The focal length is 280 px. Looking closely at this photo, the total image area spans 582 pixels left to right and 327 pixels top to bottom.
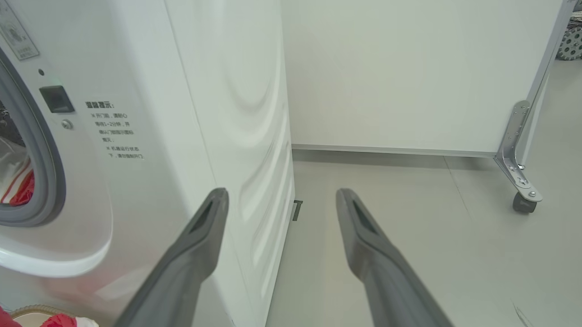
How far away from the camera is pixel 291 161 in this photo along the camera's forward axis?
755 mm

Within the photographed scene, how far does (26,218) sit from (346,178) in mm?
790

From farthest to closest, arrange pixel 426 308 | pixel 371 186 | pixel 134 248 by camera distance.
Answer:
pixel 371 186
pixel 134 248
pixel 426 308

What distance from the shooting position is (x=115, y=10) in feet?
0.510

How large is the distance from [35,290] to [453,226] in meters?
0.881

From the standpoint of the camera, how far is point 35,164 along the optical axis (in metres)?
0.247

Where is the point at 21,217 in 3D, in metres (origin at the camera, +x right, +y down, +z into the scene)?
(-0.337, 0.066, 0.303)

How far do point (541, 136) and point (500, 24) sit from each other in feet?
2.093

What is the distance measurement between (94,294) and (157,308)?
408mm

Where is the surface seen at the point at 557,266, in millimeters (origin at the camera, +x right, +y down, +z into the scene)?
(578, 221, 580)

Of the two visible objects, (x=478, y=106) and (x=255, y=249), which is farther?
(x=478, y=106)

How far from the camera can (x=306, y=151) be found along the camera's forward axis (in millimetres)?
1072

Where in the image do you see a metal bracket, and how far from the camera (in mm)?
(518, 166), 789 mm

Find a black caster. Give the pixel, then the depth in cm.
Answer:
[523, 203], 69.7 cm

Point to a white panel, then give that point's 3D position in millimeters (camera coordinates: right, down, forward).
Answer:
(395, 54), at (262, -275, 734)

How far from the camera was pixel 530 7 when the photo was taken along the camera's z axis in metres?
0.644

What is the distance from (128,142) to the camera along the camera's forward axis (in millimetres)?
198

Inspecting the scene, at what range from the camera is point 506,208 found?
2.429ft

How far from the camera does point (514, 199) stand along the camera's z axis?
2.415 feet

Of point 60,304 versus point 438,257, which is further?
point 438,257
